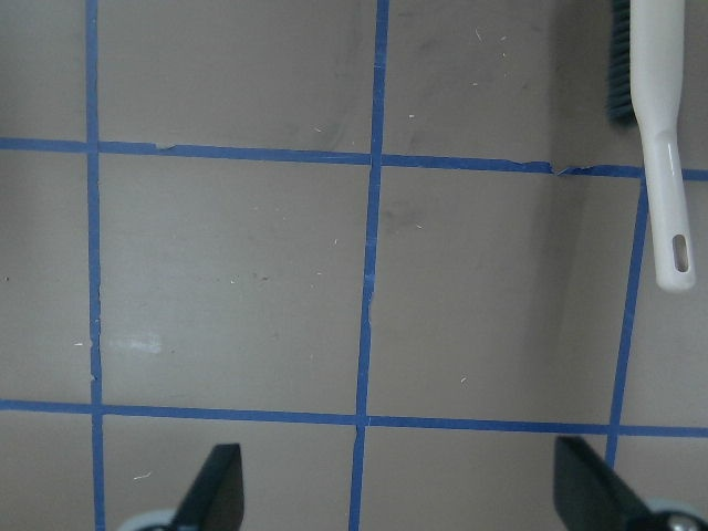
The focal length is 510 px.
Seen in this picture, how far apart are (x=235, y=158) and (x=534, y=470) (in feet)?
1.312

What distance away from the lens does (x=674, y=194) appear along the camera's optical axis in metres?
0.375

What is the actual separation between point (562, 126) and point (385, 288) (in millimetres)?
206

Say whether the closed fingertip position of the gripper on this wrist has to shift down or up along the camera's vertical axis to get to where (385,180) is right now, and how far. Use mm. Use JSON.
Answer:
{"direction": "up", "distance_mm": 133}

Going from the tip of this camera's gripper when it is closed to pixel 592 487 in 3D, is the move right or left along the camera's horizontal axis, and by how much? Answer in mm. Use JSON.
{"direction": "right", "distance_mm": 44}

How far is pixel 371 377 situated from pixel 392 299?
0.250ft

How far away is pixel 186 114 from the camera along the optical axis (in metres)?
0.436

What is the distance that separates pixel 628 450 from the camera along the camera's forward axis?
48.5 cm

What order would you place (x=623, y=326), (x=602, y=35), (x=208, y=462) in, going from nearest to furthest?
(x=208, y=462) < (x=602, y=35) < (x=623, y=326)

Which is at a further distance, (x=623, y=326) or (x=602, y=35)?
(x=623, y=326)

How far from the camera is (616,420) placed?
0.480m

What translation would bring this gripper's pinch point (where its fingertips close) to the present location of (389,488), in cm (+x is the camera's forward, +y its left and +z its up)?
(33.0, -2.1, -15.3)

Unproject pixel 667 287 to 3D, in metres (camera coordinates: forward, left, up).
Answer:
(0.372, -0.227, -0.014)

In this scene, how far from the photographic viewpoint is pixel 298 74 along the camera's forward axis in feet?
1.417

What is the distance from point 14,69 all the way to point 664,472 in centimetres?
69.0

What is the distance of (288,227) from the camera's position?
17.76 inches

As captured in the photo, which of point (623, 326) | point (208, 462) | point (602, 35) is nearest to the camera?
point (208, 462)

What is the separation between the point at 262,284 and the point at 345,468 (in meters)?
0.192

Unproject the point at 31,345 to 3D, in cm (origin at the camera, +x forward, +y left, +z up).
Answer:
(46.7, 29.6, -7.1)

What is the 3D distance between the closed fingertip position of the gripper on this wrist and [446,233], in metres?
0.313

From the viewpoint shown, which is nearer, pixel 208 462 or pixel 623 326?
pixel 208 462

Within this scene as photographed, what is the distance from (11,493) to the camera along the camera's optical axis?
491 millimetres

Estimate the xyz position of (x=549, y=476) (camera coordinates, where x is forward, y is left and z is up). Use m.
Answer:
(0.489, -0.185, -0.199)

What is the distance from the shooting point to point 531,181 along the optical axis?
1.465 ft

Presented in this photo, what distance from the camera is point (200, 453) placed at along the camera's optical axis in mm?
484

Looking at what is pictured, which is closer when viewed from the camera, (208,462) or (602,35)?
(208,462)

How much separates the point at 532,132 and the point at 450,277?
0.143 m
